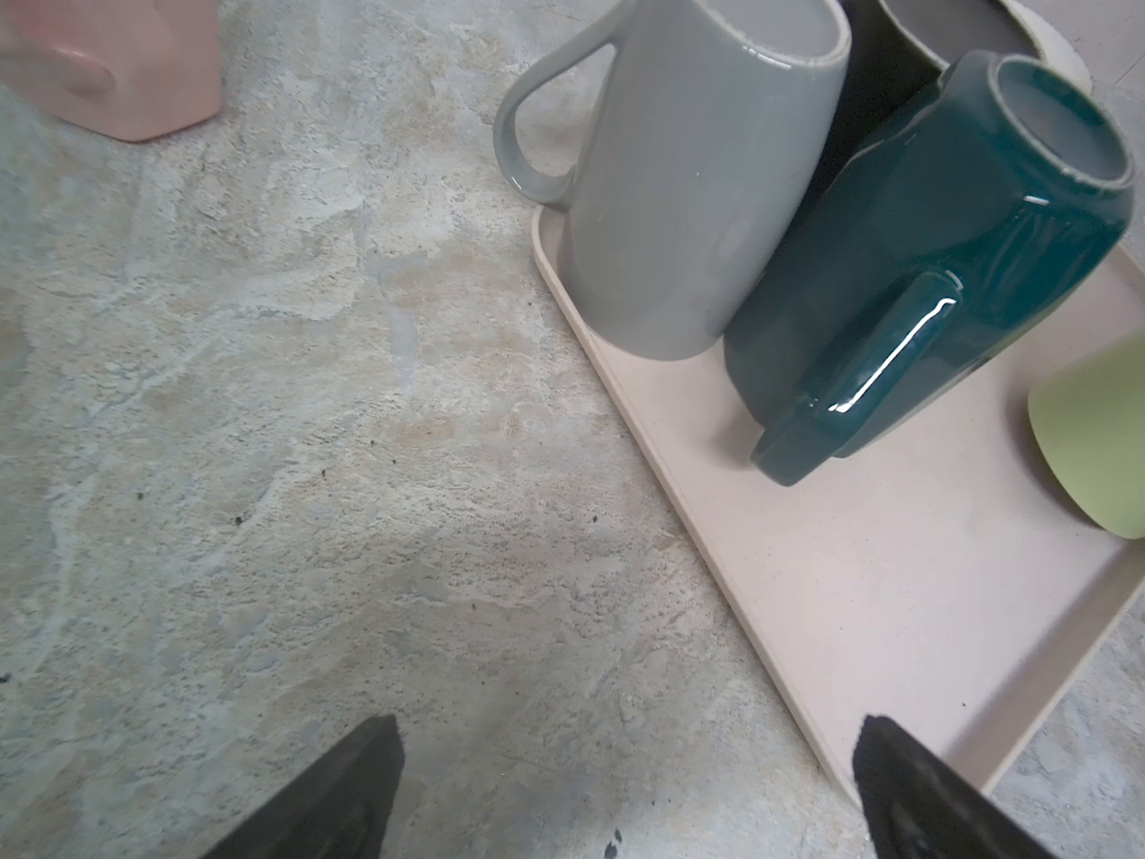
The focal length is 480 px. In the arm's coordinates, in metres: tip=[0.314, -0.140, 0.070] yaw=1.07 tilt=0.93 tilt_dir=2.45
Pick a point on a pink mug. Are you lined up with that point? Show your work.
Pink mug: pixel (117, 64)
Spot straight below the gripper: (569, 733)
Error right in the picture ≈ -0.159 m
Error up in the picture ≈ 0.181 m
Picture right, in the arm's axes = (cos(yaw), sin(yaw)) = (cos(1.07), sin(1.07)) = (0.480, 0.877)
Picture up, in the arm's axes = (-sin(yaw), cos(yaw)) = (-0.877, 0.480)
Move = error right × picture right + error up × picture up = -0.159 × (0.480, 0.877) + 0.181 × (-0.877, 0.480) = (-0.235, -0.053) m
Target = tip + move = (0.314, -0.140) + (-0.235, -0.053) = (0.079, -0.193) m
Distance to move = √((-0.235)² + (-0.053)²) = 0.241 m
Lined up (within 0.02 m)? 0.241 ≥ 0.02, so no
